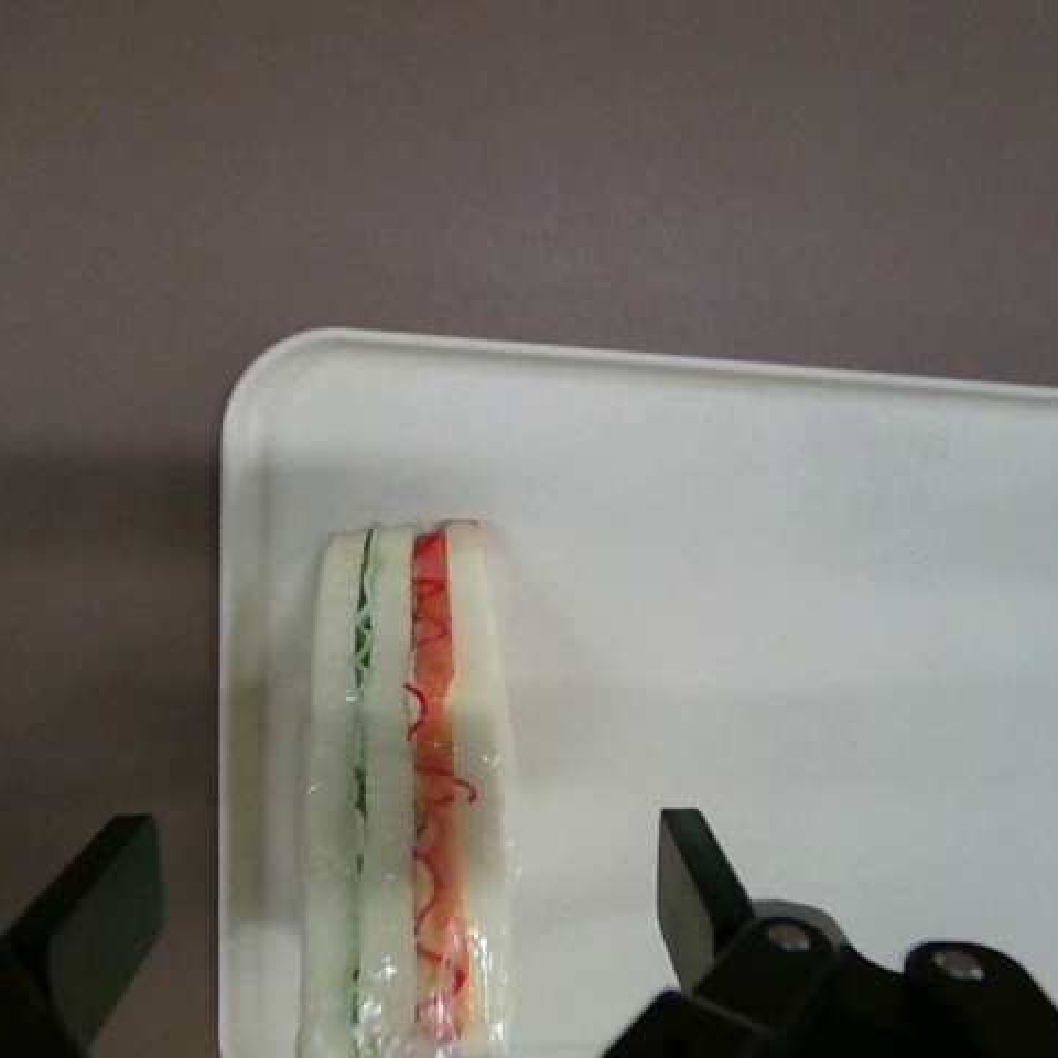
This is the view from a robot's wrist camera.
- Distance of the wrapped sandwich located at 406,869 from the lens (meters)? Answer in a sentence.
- Looking through the camera, the wrapped sandwich located at 406,869 is about 0.204 m away.
